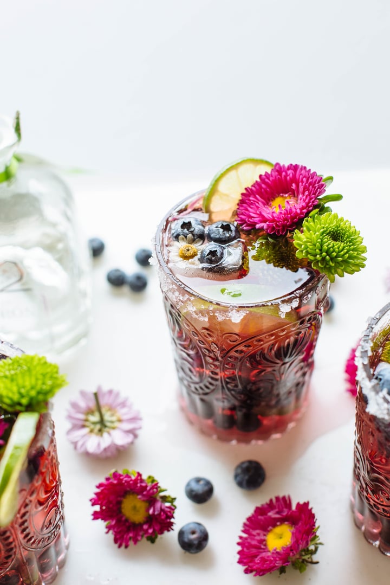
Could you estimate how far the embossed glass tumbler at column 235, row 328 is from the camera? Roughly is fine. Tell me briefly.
Approximately 543 mm.
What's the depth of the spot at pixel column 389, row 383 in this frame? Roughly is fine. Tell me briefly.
Somewhere near 494 mm.
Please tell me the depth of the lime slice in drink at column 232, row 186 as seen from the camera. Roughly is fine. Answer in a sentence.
The lime slice in drink at column 232, row 186 sits about 571 mm away.
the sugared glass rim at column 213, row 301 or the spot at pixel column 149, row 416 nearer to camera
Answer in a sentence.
The sugared glass rim at column 213, row 301 is closer to the camera.
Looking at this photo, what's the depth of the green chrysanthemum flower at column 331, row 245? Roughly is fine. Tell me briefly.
Maybe 519 mm.
